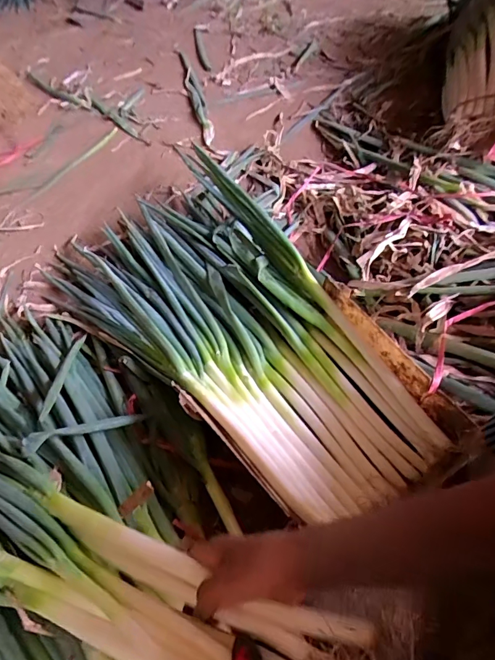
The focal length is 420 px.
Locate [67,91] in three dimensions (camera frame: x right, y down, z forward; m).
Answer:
(-0.689, -0.913, 1.602)

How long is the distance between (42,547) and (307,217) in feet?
2.844

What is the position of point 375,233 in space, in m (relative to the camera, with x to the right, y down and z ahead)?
(0.265, -0.199, 0.865)

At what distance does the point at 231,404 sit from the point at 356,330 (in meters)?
0.245

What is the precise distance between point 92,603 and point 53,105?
1679 mm

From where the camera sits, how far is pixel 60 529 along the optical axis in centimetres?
44.6

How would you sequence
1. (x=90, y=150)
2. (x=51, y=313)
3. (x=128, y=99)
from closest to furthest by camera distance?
(x=51, y=313)
(x=90, y=150)
(x=128, y=99)

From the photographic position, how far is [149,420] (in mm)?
714

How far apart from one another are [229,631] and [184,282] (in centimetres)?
62.2

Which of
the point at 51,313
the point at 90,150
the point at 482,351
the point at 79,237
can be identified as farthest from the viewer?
the point at 90,150

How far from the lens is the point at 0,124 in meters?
1.461

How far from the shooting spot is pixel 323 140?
125.4 cm

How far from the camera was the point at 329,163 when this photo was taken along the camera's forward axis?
3.831 ft

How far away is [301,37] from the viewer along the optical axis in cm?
191.1

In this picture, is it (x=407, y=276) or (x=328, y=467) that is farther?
(x=407, y=276)

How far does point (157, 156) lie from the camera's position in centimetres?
132.9

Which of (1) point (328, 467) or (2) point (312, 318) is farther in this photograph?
(2) point (312, 318)

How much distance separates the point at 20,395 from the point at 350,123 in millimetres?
1152

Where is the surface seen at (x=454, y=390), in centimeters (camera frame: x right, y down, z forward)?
(32.7, 9.5, 65.9)

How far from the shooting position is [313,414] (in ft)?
2.354

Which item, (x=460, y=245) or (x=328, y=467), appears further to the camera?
(x=460, y=245)

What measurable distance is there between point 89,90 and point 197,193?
82.7 cm

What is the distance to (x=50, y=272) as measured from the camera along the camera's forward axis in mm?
997
